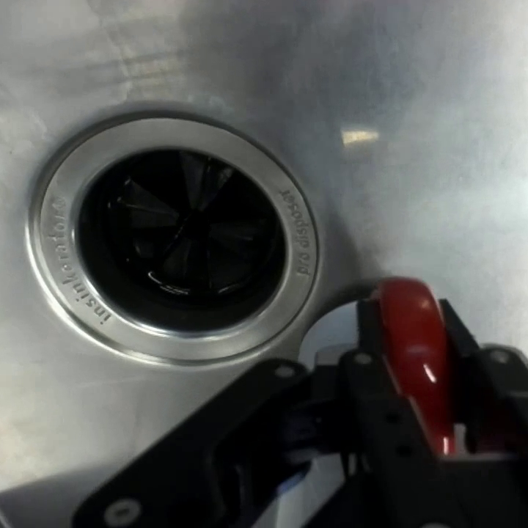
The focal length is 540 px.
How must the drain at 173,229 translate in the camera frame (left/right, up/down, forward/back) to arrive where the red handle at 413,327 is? right 90 mm / down 33 mm / back 109 mm
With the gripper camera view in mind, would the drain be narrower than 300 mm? yes
